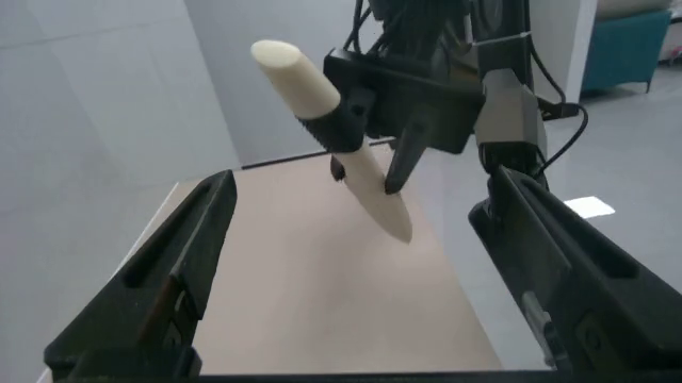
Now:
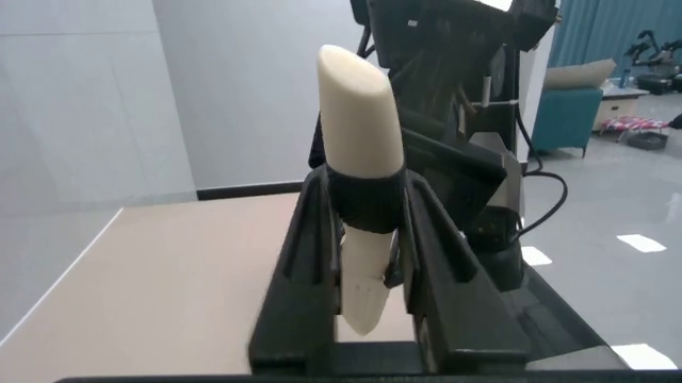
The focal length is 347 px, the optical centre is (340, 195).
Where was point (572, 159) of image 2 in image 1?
[634, 95]
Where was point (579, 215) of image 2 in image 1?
[640, 156]
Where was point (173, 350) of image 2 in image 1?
[232, 292]
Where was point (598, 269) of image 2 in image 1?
[662, 211]
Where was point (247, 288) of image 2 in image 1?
[291, 240]
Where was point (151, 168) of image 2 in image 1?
[198, 146]
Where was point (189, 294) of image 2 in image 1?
[241, 248]
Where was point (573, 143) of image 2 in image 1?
[635, 77]
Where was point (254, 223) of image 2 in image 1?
[293, 185]
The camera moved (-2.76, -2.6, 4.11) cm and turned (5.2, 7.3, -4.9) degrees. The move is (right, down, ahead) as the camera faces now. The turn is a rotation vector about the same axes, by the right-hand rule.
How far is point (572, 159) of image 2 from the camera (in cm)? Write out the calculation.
In image 1: (634, 95)
Lens distortion: small
With the camera's turn undone = (634, 95) rotated by (-5.2, -7.3, 4.9) degrees = (566, 157)
Parallax in x = 566 - 572 = -6 px, too small to triangulate
Depth: about 343.0 cm
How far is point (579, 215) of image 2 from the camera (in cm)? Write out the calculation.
In image 1: (640, 156)
Lens distortion: small
With the camera's turn undone = (640, 156) rotated by (-5.2, -7.3, 4.9) degrees = (570, 211)
Parallax in x = 570 - 579 = -9 px, too small to triangulate
Depth: about 243.8 cm
